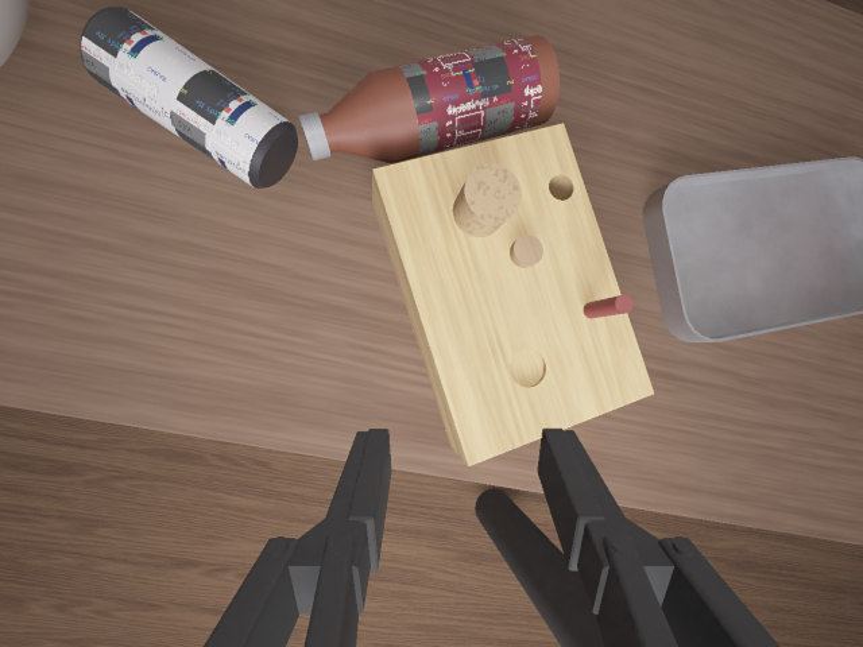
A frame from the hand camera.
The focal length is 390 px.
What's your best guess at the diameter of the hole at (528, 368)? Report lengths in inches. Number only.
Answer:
1.0
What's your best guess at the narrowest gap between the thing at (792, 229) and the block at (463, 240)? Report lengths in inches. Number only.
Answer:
2.9
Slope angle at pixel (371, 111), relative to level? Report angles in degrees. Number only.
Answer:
29
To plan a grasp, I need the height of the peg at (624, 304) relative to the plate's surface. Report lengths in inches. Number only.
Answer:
1.5
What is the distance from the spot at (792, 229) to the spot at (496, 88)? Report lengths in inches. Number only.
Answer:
12.9
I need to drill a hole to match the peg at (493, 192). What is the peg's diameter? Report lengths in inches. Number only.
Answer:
1.4
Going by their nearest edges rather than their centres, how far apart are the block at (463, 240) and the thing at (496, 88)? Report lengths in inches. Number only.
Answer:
0.6
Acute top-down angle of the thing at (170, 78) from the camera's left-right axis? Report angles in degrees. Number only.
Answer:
33
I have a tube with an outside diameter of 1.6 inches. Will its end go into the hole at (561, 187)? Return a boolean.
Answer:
false
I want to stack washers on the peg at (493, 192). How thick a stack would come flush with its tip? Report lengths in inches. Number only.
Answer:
1.4
